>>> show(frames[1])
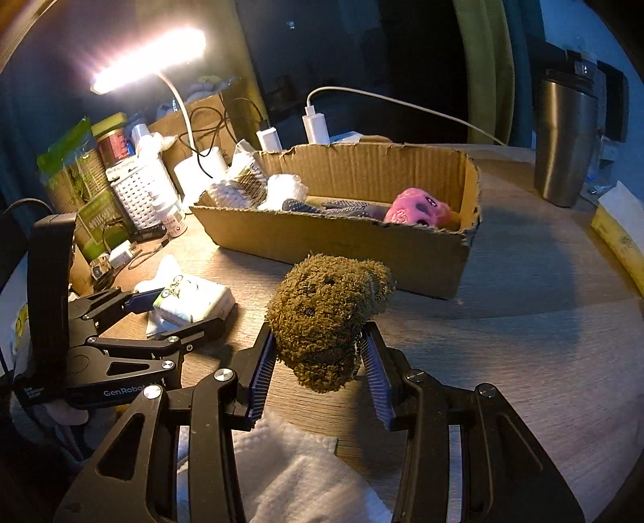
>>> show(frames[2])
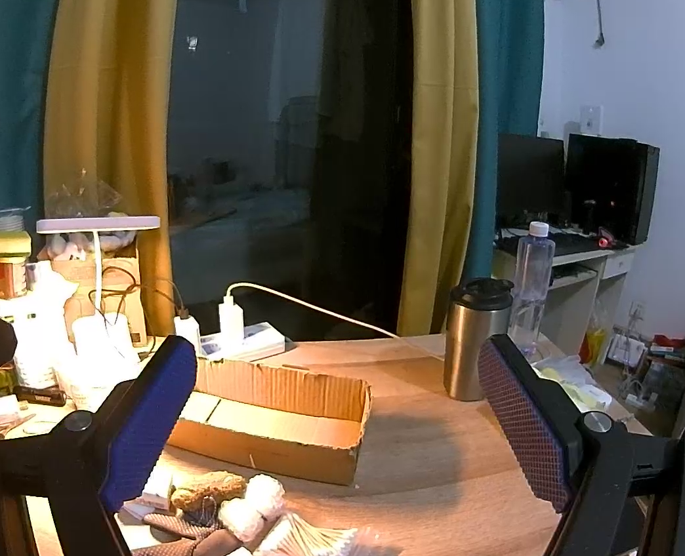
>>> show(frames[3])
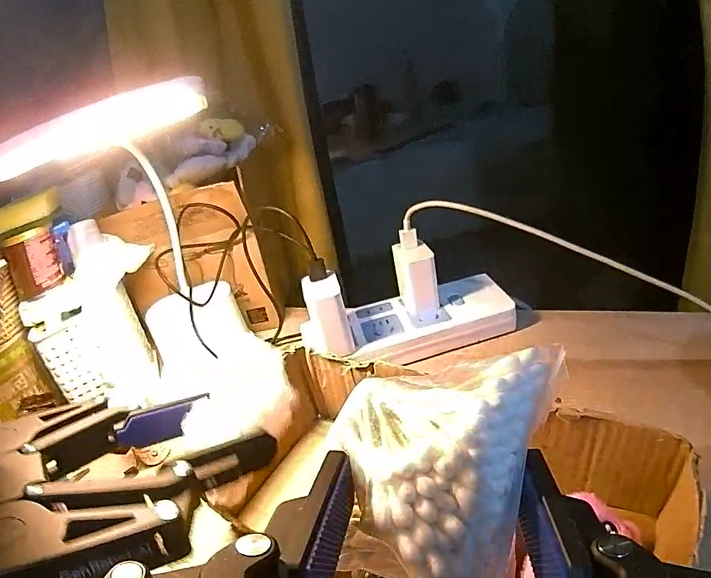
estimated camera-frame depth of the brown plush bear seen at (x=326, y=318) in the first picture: 10.1 cm.
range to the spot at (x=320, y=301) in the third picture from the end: 10.6 cm.
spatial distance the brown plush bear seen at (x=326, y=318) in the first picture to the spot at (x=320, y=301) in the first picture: 0.8 cm.
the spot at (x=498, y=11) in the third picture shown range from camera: 61.3 cm.
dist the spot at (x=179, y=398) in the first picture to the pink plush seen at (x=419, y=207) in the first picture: 19.9 cm.
